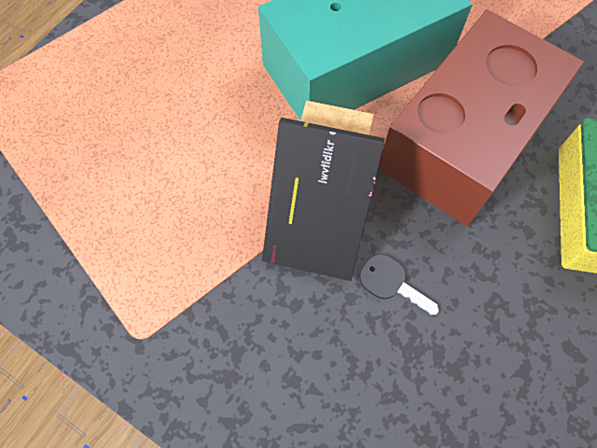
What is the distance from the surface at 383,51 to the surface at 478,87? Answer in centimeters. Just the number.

6.6

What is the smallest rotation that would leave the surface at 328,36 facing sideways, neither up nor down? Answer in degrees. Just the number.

90

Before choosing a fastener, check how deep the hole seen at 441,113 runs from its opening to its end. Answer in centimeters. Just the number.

0.3

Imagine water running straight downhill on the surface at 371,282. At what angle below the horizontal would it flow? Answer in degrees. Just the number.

0

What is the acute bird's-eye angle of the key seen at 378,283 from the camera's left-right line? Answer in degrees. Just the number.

36

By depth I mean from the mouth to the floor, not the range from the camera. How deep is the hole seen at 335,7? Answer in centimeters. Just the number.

0.6

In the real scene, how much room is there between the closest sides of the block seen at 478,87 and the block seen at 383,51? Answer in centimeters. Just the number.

0.8

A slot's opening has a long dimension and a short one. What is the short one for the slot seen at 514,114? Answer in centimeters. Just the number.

1.0

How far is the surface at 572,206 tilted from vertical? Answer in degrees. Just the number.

0

